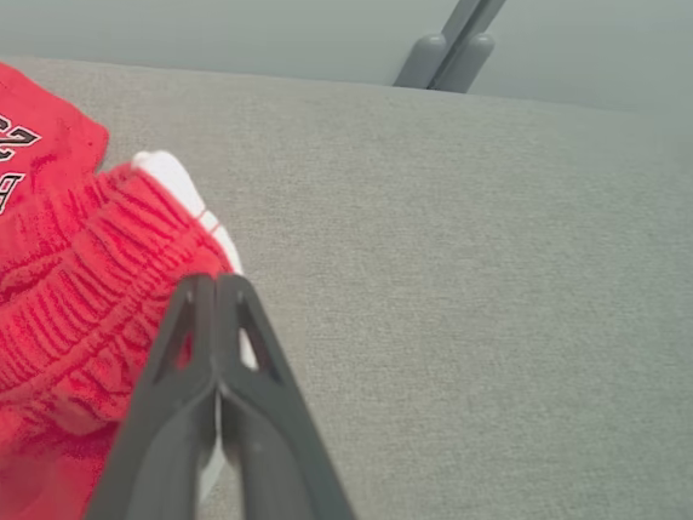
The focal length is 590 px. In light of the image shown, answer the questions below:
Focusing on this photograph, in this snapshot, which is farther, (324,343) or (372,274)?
(372,274)

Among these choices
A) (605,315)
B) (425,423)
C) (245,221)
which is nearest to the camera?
(425,423)

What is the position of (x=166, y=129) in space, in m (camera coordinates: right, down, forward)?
(-0.116, -0.085, 0.369)

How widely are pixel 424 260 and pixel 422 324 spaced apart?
4.4 cm

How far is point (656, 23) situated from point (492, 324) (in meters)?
0.658

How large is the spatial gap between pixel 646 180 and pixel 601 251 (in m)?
0.109

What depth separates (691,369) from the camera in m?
0.386

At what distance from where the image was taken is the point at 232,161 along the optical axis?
36.7 centimetres

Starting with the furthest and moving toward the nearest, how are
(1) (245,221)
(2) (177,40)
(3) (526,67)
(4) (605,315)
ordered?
(3) (526,67)
(2) (177,40)
(4) (605,315)
(1) (245,221)

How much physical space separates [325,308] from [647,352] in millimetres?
195

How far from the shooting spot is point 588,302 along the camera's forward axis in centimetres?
38.8

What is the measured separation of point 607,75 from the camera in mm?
894

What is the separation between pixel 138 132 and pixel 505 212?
0.244 m

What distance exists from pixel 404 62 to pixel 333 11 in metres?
0.132

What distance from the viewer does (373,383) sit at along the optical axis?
309 millimetres

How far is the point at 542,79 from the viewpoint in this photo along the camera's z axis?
87.7cm

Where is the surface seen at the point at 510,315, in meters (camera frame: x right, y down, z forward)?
(0.091, 0.032, 0.363)

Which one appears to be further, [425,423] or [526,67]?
[526,67]

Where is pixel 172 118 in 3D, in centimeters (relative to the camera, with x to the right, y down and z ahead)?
(-11.4, -9.4, 37.9)

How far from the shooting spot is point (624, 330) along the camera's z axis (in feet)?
1.265

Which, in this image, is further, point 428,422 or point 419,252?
point 419,252

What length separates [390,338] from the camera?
1.073ft

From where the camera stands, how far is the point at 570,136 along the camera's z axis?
19.82 inches
